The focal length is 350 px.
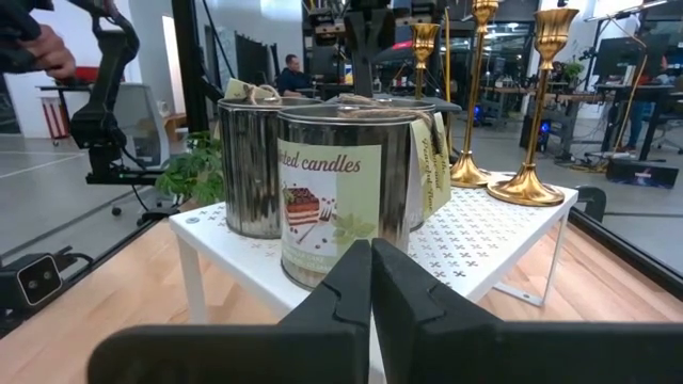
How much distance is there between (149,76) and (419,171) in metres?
5.25

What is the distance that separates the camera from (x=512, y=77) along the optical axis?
217.39 inches

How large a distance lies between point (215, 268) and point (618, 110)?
448.7cm

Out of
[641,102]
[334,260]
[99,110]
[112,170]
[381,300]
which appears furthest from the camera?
[641,102]

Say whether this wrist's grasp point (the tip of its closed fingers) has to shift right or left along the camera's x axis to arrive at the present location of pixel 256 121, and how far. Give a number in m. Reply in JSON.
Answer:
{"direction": "left", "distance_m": 0.061}

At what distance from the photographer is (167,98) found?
4798mm

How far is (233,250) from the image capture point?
22.3 cm

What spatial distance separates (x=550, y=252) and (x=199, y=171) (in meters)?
0.58

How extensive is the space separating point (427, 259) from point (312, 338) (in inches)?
7.54

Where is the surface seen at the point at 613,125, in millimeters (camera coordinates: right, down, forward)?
(2907, -720, 3624)

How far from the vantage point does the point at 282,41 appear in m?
5.50

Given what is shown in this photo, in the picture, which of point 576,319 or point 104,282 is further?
point 104,282

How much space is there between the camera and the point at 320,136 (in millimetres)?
153

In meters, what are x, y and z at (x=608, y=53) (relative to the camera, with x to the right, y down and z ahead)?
(2.798, -1.444, 3.543)

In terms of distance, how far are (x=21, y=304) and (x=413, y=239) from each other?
1.337 ft

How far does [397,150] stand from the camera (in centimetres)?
15.9

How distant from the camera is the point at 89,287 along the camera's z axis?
0.42 metres

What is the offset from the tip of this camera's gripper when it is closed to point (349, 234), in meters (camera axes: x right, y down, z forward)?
(-0.005, 0.001, 0.054)

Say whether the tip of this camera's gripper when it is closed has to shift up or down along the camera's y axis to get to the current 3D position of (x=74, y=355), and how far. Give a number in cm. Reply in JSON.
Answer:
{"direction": "down", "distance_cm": 13.1}

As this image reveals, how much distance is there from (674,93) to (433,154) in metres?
4.72

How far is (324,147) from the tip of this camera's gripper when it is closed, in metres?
0.06

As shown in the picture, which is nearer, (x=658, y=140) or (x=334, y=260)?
(x=334, y=260)

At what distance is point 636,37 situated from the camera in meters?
3.40

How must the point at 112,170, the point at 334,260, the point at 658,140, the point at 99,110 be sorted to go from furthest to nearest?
the point at 658,140
the point at 112,170
the point at 99,110
the point at 334,260

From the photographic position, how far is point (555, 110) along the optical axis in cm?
439.5

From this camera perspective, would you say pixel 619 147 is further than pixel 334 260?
Yes

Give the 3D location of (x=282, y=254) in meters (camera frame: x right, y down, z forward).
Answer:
(-0.032, 0.035, 0.199)
